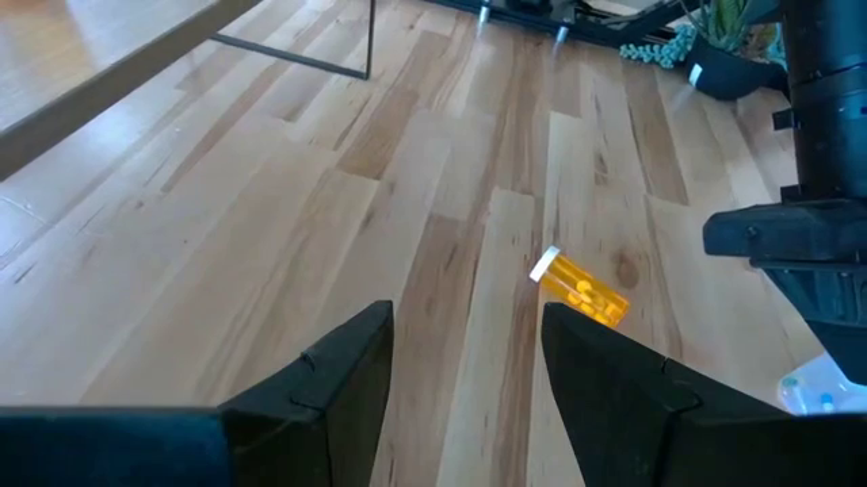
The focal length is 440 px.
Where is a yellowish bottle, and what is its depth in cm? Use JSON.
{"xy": [558, 275], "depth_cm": 29.7}
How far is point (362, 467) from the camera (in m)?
0.078
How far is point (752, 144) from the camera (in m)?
0.484
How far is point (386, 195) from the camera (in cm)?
34.1
